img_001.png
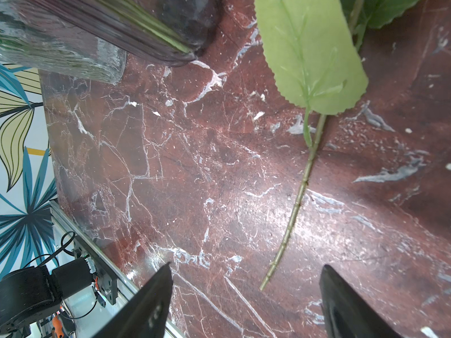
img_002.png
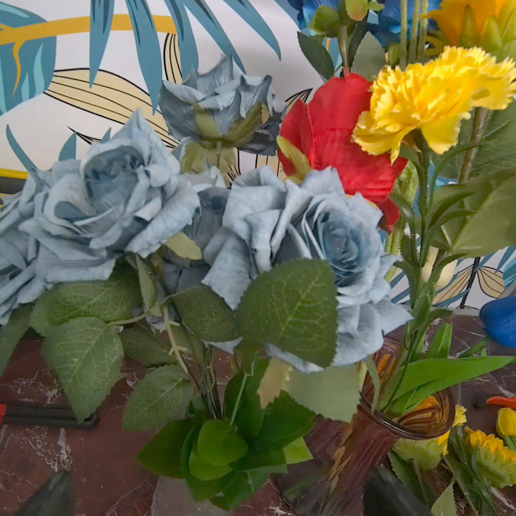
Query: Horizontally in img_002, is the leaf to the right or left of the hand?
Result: left
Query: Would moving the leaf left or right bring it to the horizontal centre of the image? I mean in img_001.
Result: left
